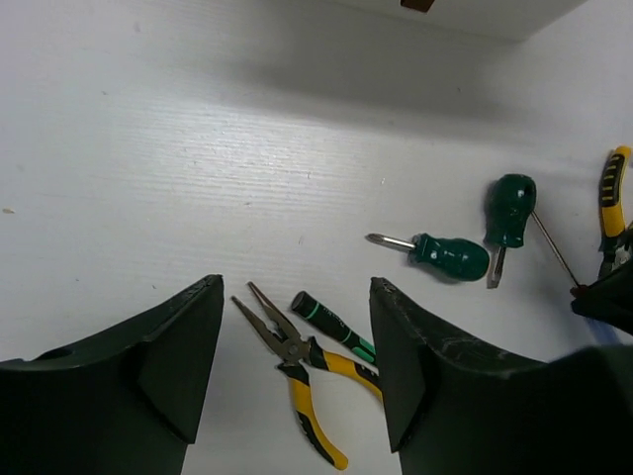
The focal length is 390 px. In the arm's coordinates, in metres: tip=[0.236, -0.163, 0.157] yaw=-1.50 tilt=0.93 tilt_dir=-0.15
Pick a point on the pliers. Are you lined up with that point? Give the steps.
Pliers: pixel (287, 341)
Going straight down, the gripper lands at: (247, 265)
Offset right in the picture ≈ 0.028 m
Offset up in the picture ≈ -0.057 m
Picture right, in the arm's axes = (cos(yaw), sin(yaw)) = (cos(-1.50), sin(-1.50)) = (0.071, -0.997)
Picture up, in the arm's axes = (-sin(yaw), cos(yaw)) = (0.997, 0.071)
Move = offset right × picture right + offset up × picture up = 0.028 × (0.071, -0.997) + (-0.057) × (0.997, 0.071) = (-0.055, -0.032) m
Target = tip + move = (0.236, -0.163) + (-0.055, -0.032) = (0.181, -0.195) m
Length of the move = √((-0.055)² + (-0.032)²) = 0.064 m
Lined up (within 0.02 m)? 0.064 ≥ 0.02, so no
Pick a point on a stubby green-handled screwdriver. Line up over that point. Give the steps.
Stubby green-handled screwdriver: pixel (510, 203)
Going straight down, the gripper lands at: (247, 265)
Offset right in the picture ≈ 0.209 m
Offset up in the picture ≈ 0.049 m
Picture right, in the arm's axes = (cos(yaw), sin(yaw)) = (cos(-1.50), sin(-1.50)) = (0.071, -0.997)
Picture up, in the arm's axes = (-sin(yaw), cos(yaw)) = (0.997, 0.071)
Move = offset right × picture right + offset up × picture up = 0.209 × (0.071, -0.997) + 0.049 × (0.997, 0.071) = (0.064, -0.205) m
Target = tip + move = (0.236, -0.163) + (0.064, -0.205) = (0.300, -0.368) m
Length of the move = √(0.064² + (-0.205)²) = 0.215 m
Lined up before the move (within 0.02 m)? 0.215 ≥ 0.02, so no
